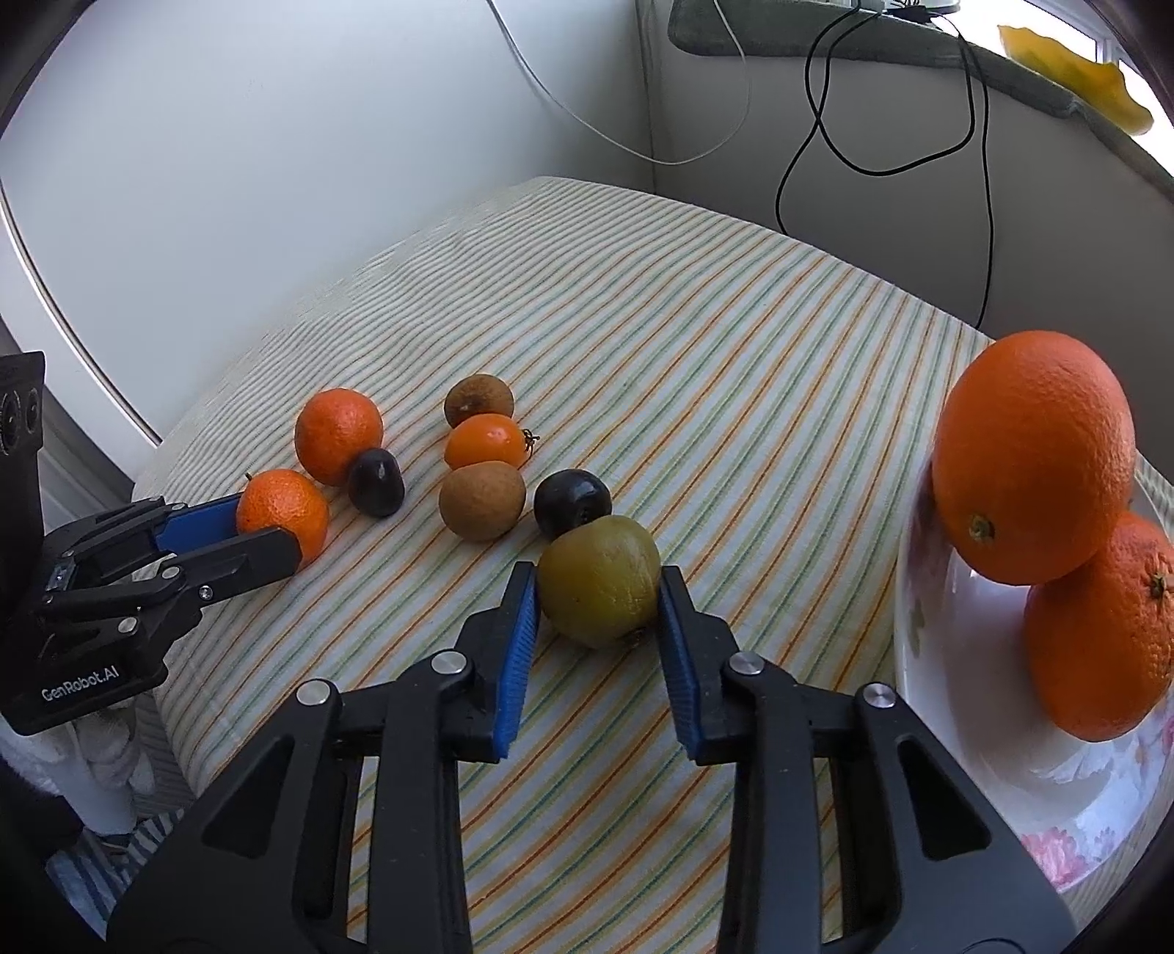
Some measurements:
**Question:** If the yellow-green fruit at (x=601, y=571) is ranked as more distant from the camera than the kiwi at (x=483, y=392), is that ranking correct or wrong?
**Answer:** wrong

**Question:** If a second camera were placed far out along the first camera's view direction, facing back at it, which object would it see as more distant, the yellow-green fruit at (x=601, y=571) or the kiwi?
**Answer:** the yellow-green fruit

